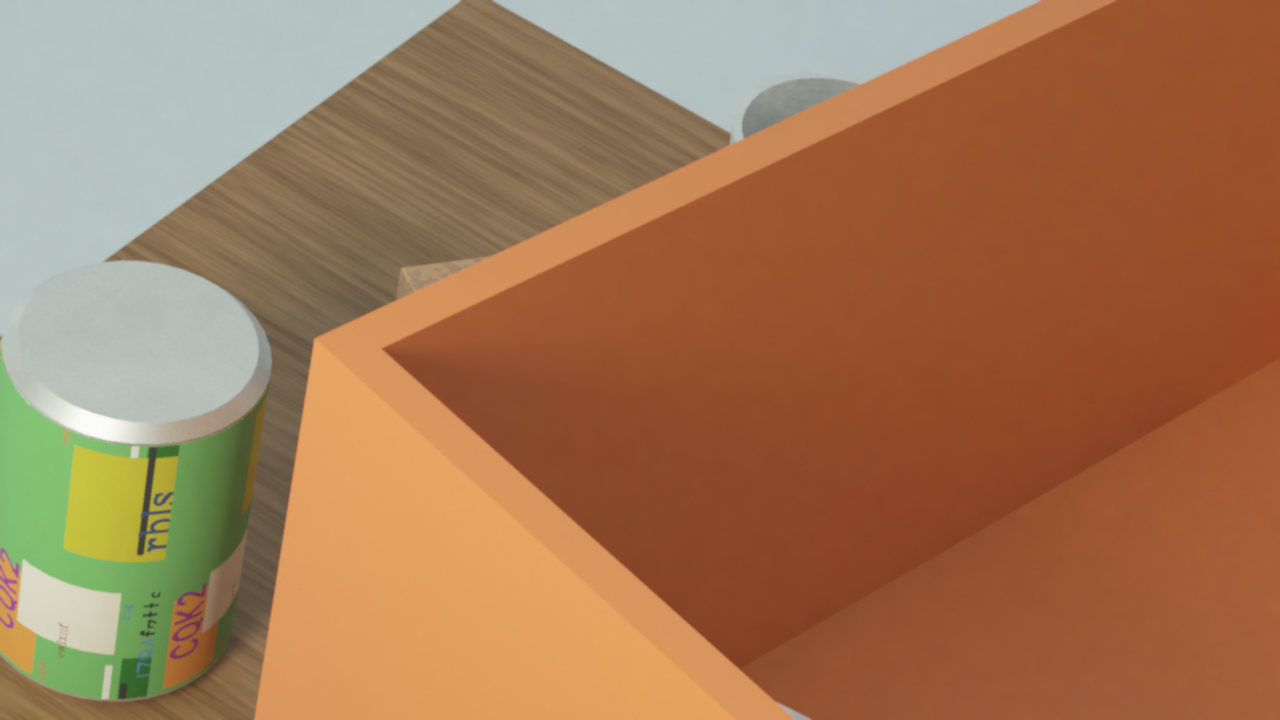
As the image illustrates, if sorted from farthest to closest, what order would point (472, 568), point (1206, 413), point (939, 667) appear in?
1. point (1206, 413)
2. point (939, 667)
3. point (472, 568)

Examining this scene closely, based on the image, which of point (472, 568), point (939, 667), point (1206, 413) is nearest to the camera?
point (472, 568)

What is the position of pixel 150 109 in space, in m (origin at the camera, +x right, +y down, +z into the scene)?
(-0.328, -0.168, 2.686)

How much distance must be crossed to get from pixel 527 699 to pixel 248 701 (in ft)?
0.77

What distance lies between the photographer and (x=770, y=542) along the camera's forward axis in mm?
1160

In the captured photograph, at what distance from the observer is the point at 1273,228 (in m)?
1.28

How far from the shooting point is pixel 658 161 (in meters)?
1.37

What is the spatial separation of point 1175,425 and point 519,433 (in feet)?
1.18

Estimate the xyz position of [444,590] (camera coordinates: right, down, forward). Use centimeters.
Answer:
(-4.6, 5.5, 94.7)

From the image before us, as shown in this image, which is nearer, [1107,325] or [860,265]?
[860,265]

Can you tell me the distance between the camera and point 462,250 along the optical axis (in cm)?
132.1

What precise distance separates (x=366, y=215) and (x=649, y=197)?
1.083 feet

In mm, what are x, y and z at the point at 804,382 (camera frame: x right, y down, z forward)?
(46, 6, 1114)

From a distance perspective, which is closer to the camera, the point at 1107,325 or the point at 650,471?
the point at 650,471

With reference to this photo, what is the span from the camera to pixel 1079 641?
4.038ft

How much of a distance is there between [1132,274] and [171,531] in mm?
314

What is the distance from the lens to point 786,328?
3.568ft

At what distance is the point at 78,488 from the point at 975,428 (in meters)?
0.28

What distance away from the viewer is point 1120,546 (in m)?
1.27

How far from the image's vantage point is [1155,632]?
124.0 centimetres

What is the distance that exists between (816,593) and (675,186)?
0.739ft

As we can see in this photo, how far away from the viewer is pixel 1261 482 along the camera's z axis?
51.19 inches
